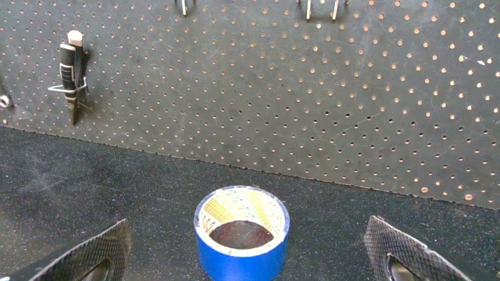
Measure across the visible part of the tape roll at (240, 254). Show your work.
Physical span ≈ 8.0 cm
Opposite edges: (195, 233), (287, 233)
Span in the image = 287 - 195 = 92 px
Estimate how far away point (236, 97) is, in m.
0.35
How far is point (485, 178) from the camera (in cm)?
31.4
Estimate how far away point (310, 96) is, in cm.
32.9
